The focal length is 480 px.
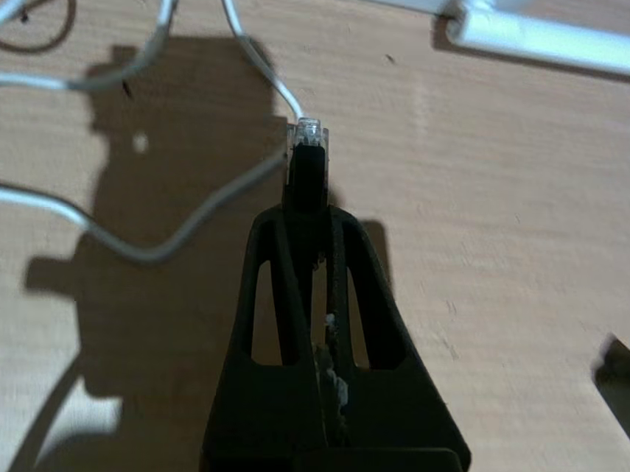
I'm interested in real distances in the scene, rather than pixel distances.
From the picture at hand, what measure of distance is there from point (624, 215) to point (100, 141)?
23.0cm

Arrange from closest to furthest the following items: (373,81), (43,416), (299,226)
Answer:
1. (299,226)
2. (43,416)
3. (373,81)

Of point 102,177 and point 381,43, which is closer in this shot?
point 102,177

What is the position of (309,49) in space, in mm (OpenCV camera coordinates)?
(-3, -78, 201)

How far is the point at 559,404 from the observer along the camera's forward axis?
207 mm

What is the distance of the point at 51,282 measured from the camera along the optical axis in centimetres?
15.7

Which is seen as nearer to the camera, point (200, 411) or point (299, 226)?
point (299, 226)

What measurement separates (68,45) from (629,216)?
252 mm

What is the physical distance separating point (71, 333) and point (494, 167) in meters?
0.18

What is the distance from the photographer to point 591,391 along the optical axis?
21.2 centimetres

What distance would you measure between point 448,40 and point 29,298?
0.20 metres

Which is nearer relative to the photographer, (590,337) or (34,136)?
(34,136)

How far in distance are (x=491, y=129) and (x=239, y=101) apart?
113mm

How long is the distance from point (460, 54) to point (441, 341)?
0.417 feet

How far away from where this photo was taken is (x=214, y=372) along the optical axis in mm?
164

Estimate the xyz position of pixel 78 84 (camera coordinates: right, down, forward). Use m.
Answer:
(-0.088, -0.057, 0.168)

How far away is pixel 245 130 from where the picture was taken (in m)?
0.18

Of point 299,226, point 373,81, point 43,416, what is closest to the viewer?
point 299,226

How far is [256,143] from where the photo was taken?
184mm

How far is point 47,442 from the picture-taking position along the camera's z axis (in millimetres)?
150

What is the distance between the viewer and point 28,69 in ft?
0.54

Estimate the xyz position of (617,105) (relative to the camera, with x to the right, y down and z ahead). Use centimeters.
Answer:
(14.3, -6.2, 24.3)

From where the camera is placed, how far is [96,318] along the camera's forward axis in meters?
0.16
